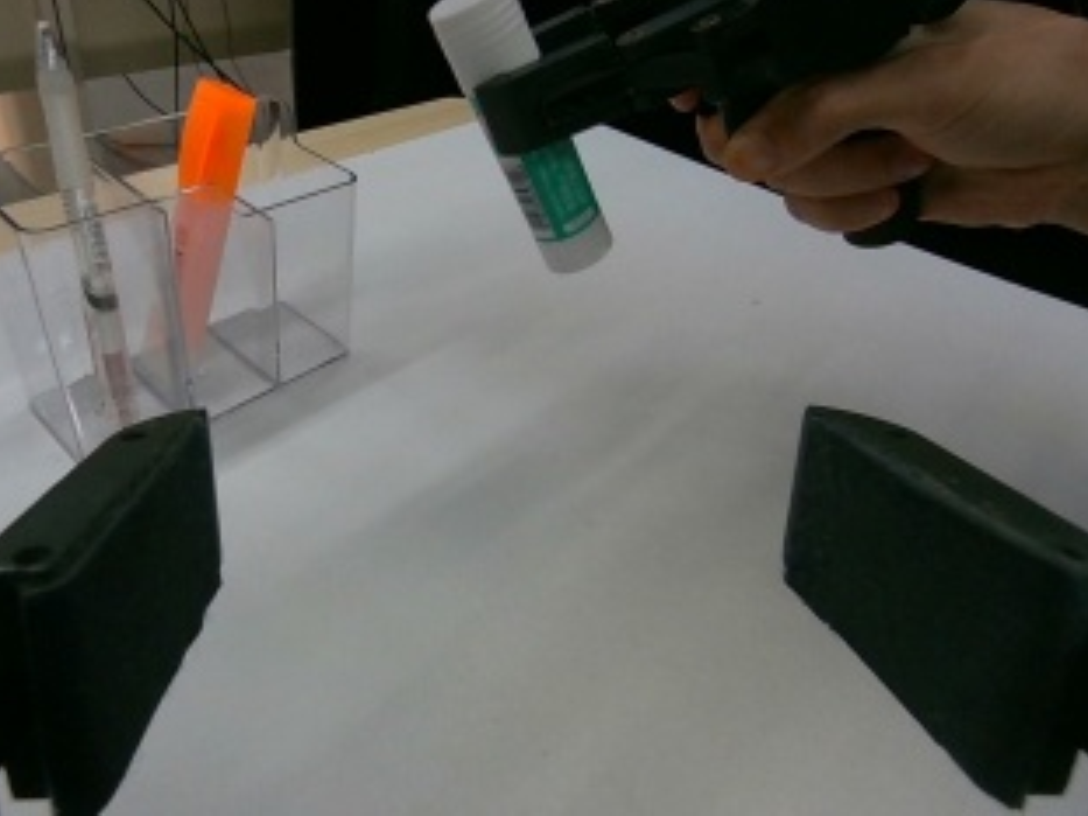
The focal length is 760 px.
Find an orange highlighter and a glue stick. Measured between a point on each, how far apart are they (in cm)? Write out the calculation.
Orange highlighter: pixel (218, 113), depth: about 27.1 cm
Glue stick: pixel (477, 19), depth: about 21.4 cm
Offset across the image: about 9.0 cm
Depth offset = 27.1 - 21.4 = 5.7 cm
Total distance = sqrt(offset across the image^2 + depth offset^2) = sqrt(9.0^2 + 5.7^2) = 10.7 cm
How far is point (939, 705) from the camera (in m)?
0.078
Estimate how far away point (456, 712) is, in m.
0.224
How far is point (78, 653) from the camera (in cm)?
6.4
